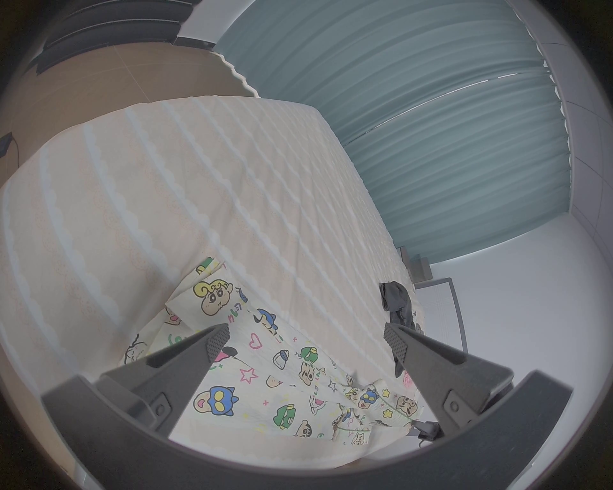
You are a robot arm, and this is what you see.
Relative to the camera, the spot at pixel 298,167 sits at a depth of 46 centimetres.
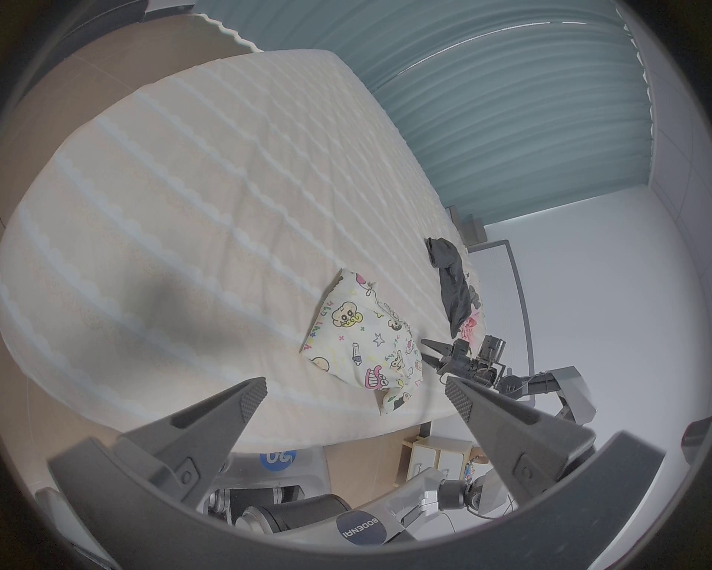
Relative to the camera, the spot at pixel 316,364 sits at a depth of 26 centimetres.
